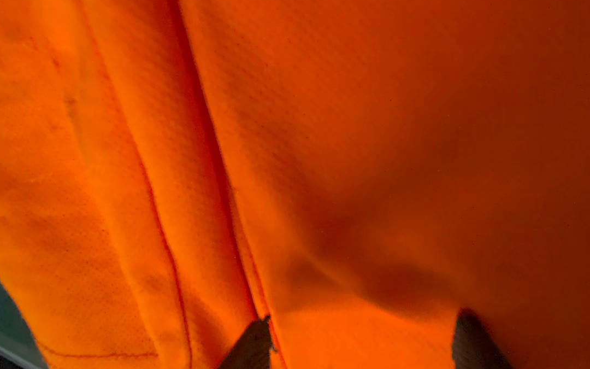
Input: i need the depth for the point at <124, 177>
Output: 10.3 centimeters.
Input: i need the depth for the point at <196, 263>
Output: 10.5 centimeters.
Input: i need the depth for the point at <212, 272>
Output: 10.6 centimeters.
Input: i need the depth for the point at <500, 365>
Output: 7.5 centimeters.
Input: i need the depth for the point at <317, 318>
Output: 10.6 centimeters.
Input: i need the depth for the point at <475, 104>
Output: 6.4 centimeters.
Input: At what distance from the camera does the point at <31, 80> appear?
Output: 10.7 centimeters.
